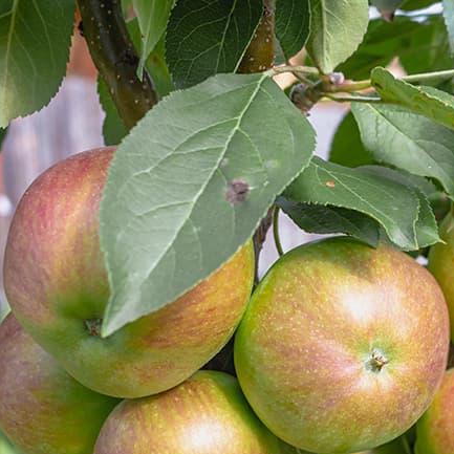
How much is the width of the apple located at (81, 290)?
78 millimetres

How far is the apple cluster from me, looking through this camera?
467 millimetres

